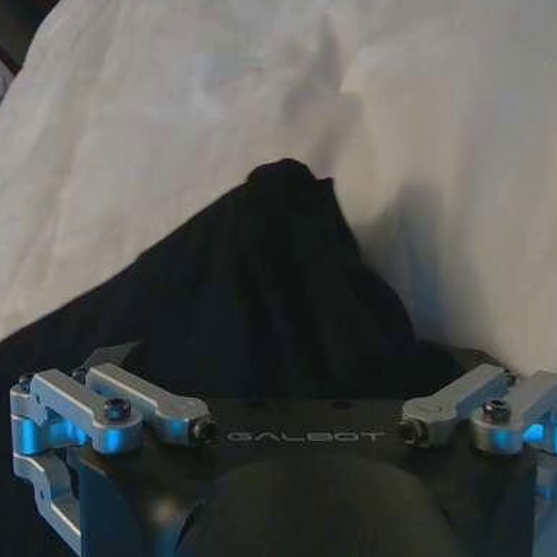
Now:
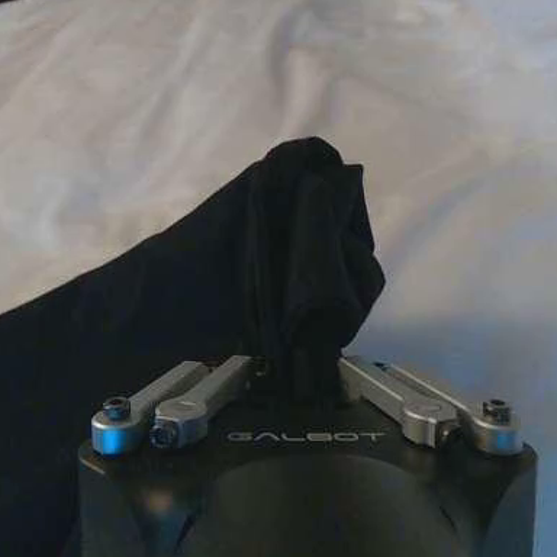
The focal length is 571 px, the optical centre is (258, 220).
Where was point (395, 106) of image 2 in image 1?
out of view
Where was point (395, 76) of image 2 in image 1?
out of view
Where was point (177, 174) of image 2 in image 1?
out of view
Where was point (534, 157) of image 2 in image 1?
out of view
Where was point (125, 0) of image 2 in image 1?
out of view
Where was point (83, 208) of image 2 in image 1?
[230, 64]
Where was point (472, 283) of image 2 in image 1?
out of view
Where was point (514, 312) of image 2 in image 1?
out of view
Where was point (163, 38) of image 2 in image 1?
out of view
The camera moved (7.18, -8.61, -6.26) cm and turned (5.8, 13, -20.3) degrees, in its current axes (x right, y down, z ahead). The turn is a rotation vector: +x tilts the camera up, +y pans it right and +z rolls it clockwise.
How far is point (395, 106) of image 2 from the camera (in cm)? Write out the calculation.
Match in image 1: out of view, so can't triangulate
Depth ~ 49.1 cm
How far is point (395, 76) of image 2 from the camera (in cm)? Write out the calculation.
Match in image 1: out of view, so can't triangulate
Depth ~ 53.8 cm
